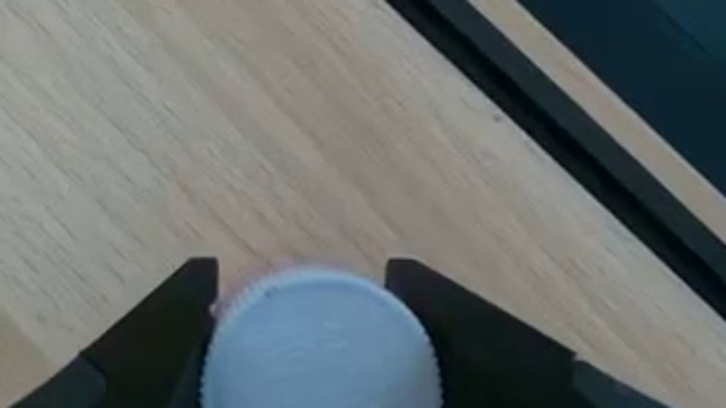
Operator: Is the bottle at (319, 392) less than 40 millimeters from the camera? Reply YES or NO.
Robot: NO
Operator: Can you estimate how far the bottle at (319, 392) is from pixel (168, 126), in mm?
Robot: 70 millimeters
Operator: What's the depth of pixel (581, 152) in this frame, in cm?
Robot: 16.8 centimeters
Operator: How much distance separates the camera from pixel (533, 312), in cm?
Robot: 14.8 centimeters
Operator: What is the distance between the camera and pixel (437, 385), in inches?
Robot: 3.5 inches
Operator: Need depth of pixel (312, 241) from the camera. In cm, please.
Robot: 14.3 centimeters
